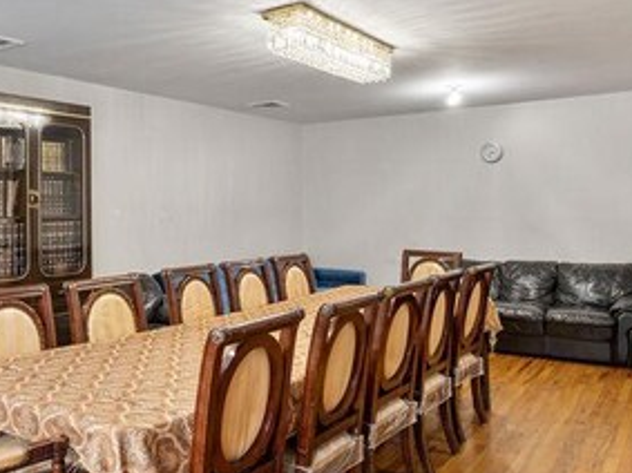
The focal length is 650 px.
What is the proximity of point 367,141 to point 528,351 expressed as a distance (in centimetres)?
283

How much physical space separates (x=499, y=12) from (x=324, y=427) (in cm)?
229

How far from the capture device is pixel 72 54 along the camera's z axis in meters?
3.95

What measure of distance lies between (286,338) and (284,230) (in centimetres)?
562

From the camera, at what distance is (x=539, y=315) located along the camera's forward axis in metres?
5.97

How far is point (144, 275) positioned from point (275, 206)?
2.55 m

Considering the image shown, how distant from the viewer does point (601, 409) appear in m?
4.59

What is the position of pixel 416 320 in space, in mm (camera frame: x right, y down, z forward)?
(437, 378, 3040)

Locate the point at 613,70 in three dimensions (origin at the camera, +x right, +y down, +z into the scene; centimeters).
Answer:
(216, -125, 510)

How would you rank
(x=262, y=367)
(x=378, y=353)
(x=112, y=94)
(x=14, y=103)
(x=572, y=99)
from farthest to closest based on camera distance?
(x=572, y=99), (x=112, y=94), (x=14, y=103), (x=378, y=353), (x=262, y=367)

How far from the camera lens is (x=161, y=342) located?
110 inches

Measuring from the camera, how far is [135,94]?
533 centimetres

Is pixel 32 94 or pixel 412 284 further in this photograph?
pixel 32 94

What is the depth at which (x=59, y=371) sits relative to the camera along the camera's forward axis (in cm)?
224

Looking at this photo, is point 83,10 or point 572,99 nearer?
point 83,10

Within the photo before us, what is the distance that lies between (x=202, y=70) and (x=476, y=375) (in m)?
2.73

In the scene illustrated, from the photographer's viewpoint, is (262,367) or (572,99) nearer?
(262,367)

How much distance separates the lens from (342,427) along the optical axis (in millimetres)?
2531

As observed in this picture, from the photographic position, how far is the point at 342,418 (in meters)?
2.52

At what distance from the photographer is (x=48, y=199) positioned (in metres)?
4.22

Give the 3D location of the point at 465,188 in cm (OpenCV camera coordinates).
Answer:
(151, -51, 699)

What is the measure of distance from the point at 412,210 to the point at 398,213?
0.16m

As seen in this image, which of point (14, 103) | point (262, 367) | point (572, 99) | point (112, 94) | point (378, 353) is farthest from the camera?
point (572, 99)
